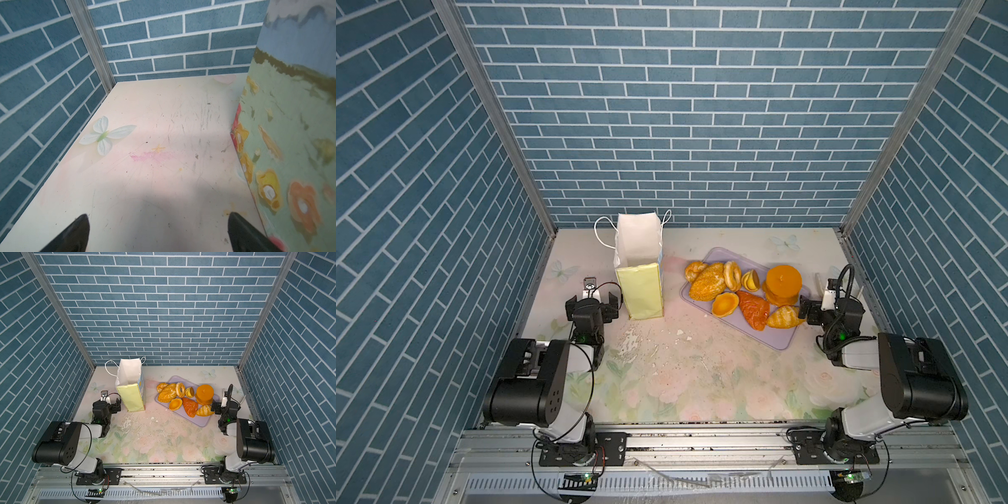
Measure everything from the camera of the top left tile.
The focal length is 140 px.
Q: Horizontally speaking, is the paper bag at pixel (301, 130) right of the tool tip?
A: yep
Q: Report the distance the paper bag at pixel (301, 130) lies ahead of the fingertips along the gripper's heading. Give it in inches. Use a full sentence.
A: The forward distance from the fingertips along the gripper's pointing direction to the paper bag at pixel (301, 130) is 1.2 inches.
